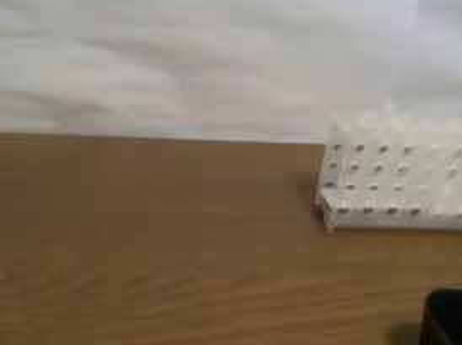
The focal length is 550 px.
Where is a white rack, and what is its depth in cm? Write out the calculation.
Position in the image: (417, 172)
Endpoints: (430, 228), (432, 120)
Size in the image = sqrt((432 - 430)^2 + (228 - 120)^2) = 108 px
Real size: about 9.7 cm
Depth = focal length * real size / size in the image = 550 * 9.7 / 108 = 49.4 cm
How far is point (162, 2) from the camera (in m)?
0.558
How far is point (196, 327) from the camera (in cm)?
36.8
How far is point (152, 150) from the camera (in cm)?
60.9
